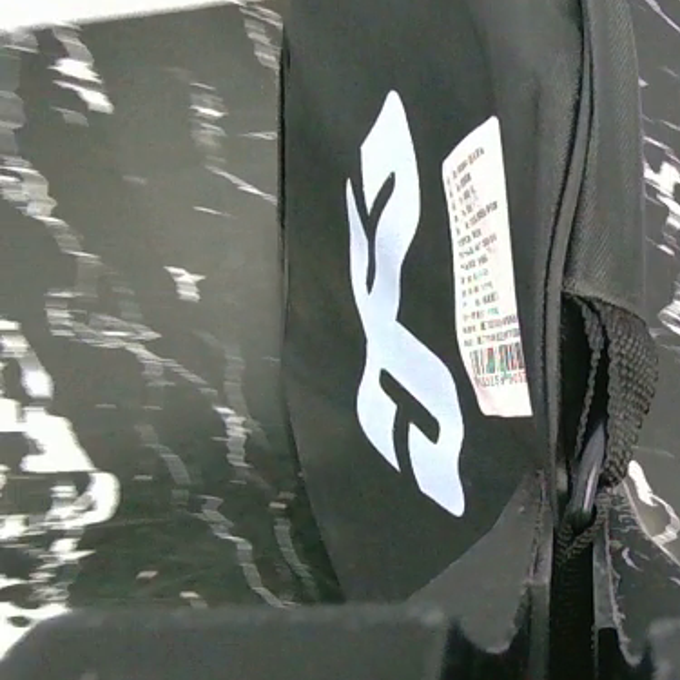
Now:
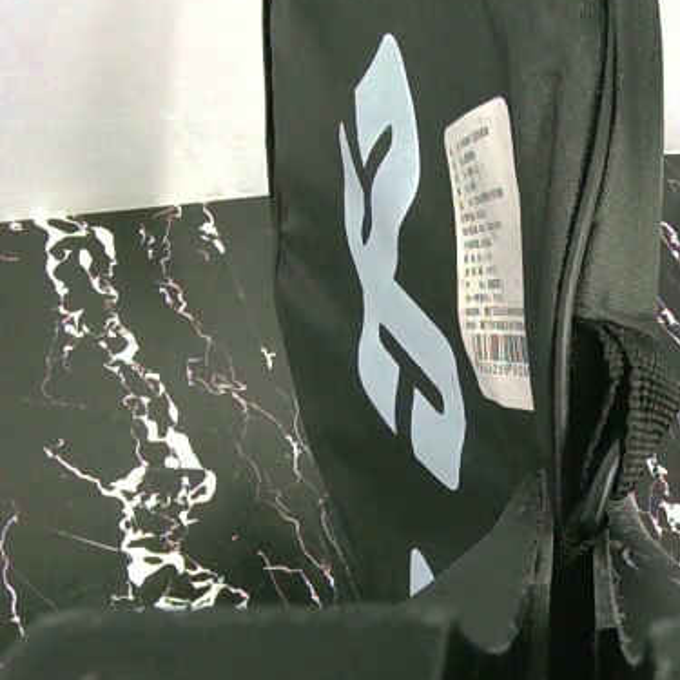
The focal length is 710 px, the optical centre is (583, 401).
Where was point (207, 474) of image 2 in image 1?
[97, 478]
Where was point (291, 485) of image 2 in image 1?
[228, 484]
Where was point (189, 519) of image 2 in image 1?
[76, 551]
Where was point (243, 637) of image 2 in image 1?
on the gripper
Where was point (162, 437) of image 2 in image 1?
[21, 424]
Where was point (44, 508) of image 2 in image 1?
out of view
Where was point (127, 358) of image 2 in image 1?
out of view
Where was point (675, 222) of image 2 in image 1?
out of view
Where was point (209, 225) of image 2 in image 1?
[73, 64]
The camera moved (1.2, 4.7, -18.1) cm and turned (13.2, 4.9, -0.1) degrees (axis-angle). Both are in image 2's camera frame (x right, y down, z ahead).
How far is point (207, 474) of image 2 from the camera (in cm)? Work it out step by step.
Same point in image 1: (97, 478)
Lens distortion: small
With the camera's turn undone = (97, 478) rotated by (-13.2, -4.9, 0.1) degrees = (-30, 662)
Parallax in x = -30 − 207 = -237 px
Pixels from centre = -30 − 583 = -613 px
Depth = (focal length × move right − pixels from centre × move ahead) ÷ parallax = (710 × 1.2 − (-613) × (-18.1)) ÷ (-237) = (852 − 11095.3) ÷ (-237) = -10243.3 ÷ (-237) = 43.2 cm
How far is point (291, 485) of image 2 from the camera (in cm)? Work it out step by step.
Same point in image 1: (228, 484)
Lens distortion: small
With the camera's turn undone = (228, 484) rotated by (-13.2, -4.9, 0.1) degrees = (124, 666)
Parallax in y = 666 − 485 = 181 px
Pixels from centre = 666 − 401 = 265 px
Depth = (focal length × move down − pixels from centre × move ahead) ÷ parallax = (710 × 4.7 − 265 × (-18.1)) ÷ 181 = (3337 − (-4796.5)) ÷ 181 = 8133.5 ÷ 181 = 44.9 cm
